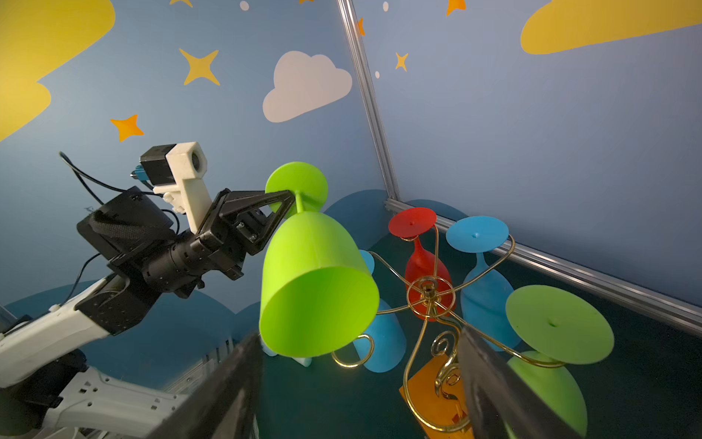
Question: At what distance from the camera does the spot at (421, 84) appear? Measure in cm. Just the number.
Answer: 65.4

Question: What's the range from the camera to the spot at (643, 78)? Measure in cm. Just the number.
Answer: 34.1

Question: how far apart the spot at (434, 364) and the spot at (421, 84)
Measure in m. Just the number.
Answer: 0.635

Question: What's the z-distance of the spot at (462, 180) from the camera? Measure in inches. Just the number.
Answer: 27.8

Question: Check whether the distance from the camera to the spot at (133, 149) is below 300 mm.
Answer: No

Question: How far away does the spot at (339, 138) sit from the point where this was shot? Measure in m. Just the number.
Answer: 0.836

